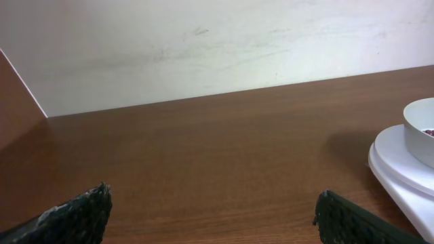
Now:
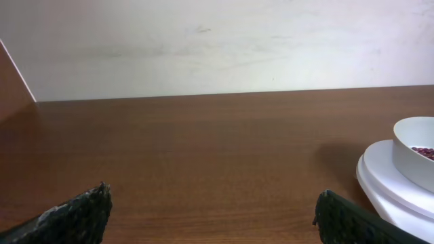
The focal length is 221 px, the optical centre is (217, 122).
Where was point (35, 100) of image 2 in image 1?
[46, 116]
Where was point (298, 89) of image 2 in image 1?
[302, 82]
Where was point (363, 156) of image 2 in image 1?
[374, 144]
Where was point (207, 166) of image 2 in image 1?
[216, 166]
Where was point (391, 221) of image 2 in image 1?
[409, 209]
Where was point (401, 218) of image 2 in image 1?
[419, 205]
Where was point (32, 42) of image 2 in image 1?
[38, 60]
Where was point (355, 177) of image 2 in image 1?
[368, 165]
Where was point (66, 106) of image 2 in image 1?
[75, 119]
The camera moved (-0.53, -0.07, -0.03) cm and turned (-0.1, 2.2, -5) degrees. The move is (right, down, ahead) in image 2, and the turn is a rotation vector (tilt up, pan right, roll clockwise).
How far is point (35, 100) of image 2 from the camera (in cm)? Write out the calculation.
Same point in image 1: (46, 116)
Lens distortion: small
Corrected for the turn = (46, 116) rotated by (0.1, -2.2, 5) degrees = (33, 100)
Shift in x = 33 − 35 = -2 px, too small to triangulate
Depth by eye ≈ 65.0 cm
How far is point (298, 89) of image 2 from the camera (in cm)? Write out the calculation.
Same point in image 1: (302, 82)
Lens distortion: small
Corrected for the turn = (302, 82) rotated by (0.1, -2.2, 5) degrees = (296, 89)
Shift in x = 296 − 298 = -2 px, too small to triangulate
Depth by eye ≈ 61.8 cm
